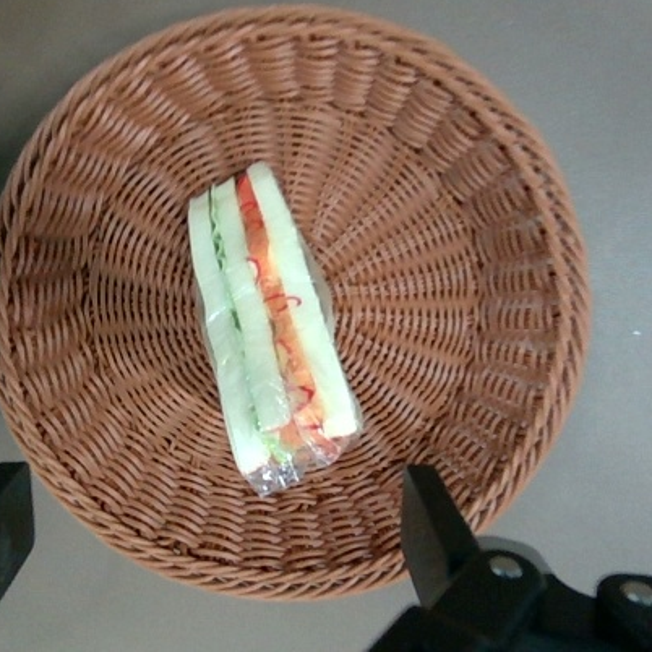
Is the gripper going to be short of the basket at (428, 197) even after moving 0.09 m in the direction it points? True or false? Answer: True.
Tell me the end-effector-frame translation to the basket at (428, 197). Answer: Right: 9.8 cm, then up: 6.2 cm, then forward: 18.1 cm.
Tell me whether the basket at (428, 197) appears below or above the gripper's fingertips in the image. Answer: Above.
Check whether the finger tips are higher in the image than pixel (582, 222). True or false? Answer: False.
